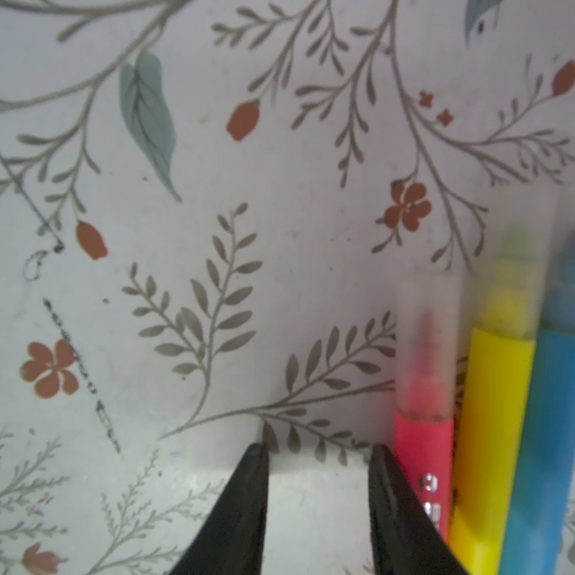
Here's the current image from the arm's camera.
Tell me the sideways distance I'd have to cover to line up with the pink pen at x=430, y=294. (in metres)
right: 0.032
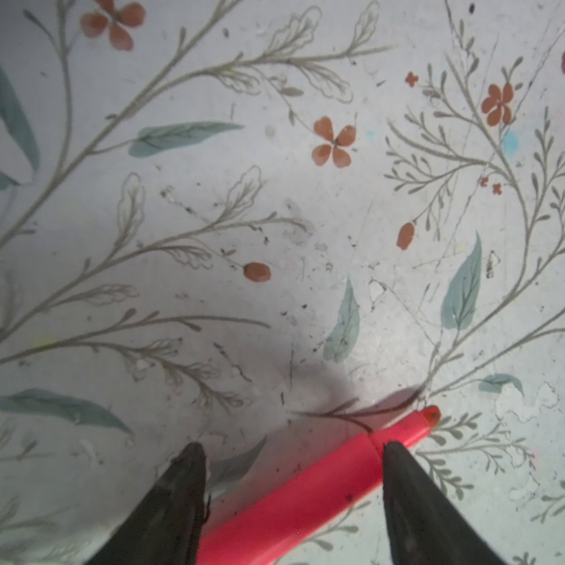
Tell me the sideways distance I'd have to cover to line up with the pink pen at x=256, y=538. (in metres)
left: 0.012
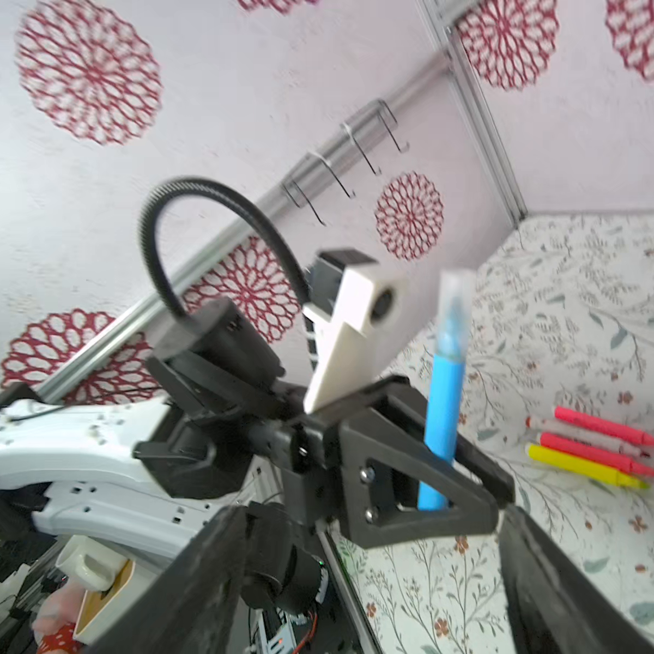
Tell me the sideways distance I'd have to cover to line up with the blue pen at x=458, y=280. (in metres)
right: 0.038
